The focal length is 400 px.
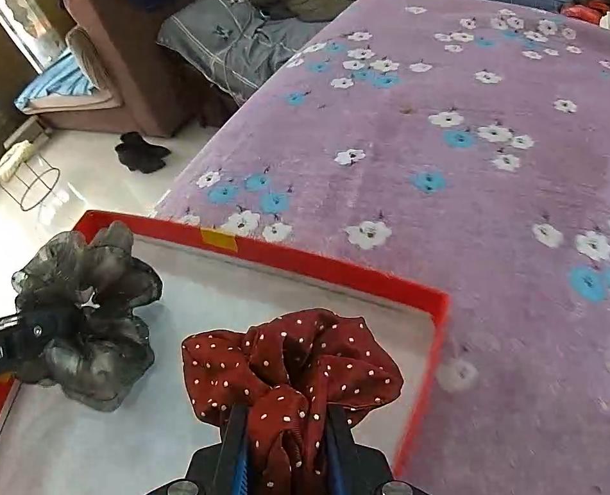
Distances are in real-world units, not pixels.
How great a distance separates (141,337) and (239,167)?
6.43 inches

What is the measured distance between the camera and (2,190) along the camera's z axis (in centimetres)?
226.7

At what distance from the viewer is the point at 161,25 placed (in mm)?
1392

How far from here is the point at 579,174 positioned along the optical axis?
9.49 inches

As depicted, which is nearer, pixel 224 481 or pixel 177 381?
pixel 224 481

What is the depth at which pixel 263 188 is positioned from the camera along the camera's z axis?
292mm

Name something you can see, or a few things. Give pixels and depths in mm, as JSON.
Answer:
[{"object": "red polka-dot scrunchie", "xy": [290, 365], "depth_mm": 127}]

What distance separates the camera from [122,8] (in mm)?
1249

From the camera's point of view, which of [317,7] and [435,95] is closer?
[435,95]

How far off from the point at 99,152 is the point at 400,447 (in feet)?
7.59

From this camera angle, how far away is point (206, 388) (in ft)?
0.40

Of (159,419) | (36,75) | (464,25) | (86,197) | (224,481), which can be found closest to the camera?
(224,481)

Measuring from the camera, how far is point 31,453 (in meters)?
0.19

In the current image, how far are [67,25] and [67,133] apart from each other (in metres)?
1.31

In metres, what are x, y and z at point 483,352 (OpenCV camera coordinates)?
(0.096, 0.052, 0.188)

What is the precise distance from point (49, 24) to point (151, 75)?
7.161 ft

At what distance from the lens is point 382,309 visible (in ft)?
0.68

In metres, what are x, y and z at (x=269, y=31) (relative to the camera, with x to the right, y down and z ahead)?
(-0.120, -0.819, 1.316)
